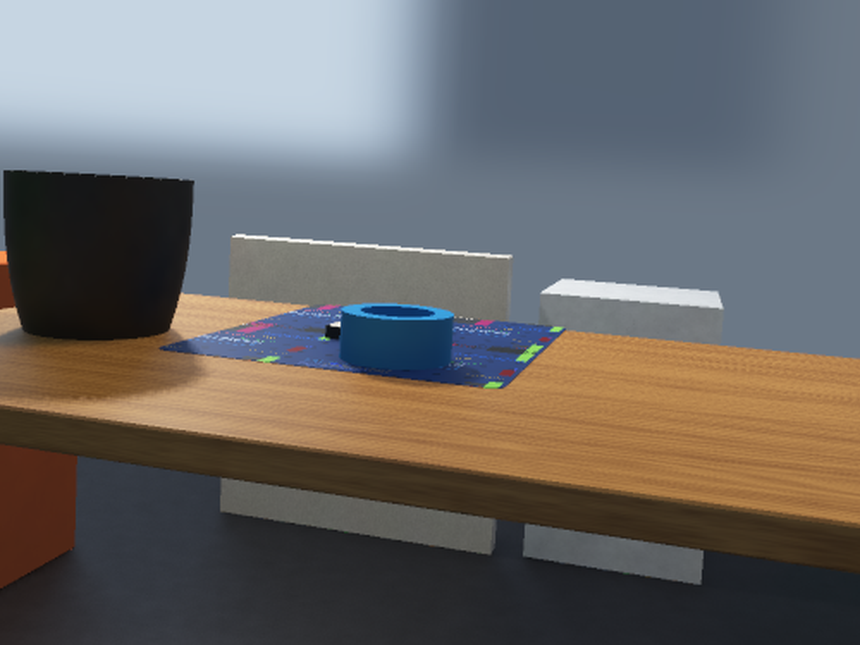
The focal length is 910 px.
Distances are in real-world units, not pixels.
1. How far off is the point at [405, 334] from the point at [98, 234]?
approx. 322 mm
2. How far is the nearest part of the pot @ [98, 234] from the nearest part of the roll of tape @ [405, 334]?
approx. 194 mm
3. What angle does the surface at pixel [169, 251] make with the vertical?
approx. 6 degrees
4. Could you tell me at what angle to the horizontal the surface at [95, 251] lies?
approx. 85 degrees
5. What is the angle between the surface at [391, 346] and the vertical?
approx. 0 degrees
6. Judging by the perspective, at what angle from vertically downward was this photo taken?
approx. 81 degrees
